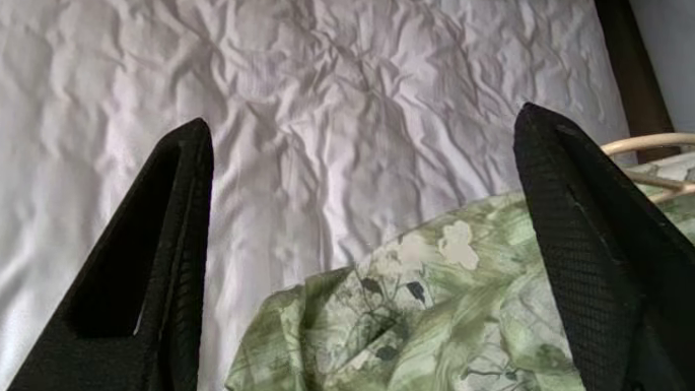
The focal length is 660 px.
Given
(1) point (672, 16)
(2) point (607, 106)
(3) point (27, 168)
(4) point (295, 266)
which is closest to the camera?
(3) point (27, 168)

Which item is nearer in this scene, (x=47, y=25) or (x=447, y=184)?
(x=47, y=25)

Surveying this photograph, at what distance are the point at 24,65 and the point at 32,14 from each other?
0.210 ft

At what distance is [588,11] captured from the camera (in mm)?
1189

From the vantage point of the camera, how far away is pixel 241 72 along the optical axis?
0.74 m

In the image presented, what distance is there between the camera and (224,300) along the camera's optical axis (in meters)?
0.61

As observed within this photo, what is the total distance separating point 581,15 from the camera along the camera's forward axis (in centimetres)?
115.8

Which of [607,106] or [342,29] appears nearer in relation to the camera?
[342,29]

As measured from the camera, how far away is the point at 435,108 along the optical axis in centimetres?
87.4

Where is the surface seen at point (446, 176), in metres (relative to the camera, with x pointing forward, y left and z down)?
(0.830, -0.123, -0.026)

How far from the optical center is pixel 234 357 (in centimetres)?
59.3

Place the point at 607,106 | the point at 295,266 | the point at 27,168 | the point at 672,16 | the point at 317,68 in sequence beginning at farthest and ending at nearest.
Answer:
the point at 672,16 > the point at 607,106 > the point at 317,68 > the point at 295,266 > the point at 27,168

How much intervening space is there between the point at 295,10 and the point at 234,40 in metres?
0.11

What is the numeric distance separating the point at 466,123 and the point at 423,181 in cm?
13.2

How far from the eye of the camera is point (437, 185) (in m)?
0.81

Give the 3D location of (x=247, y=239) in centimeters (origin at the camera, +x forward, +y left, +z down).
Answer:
(65.3, 10.2, 4.3)

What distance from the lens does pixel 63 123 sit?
605mm

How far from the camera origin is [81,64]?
0.64 meters

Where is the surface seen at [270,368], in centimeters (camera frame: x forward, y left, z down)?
(59.4, 7.1, 15.5)

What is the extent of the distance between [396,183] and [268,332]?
0.26m

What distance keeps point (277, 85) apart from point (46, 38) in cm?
25.7

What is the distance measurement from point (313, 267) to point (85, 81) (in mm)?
297

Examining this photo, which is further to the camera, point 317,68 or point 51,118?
point 317,68
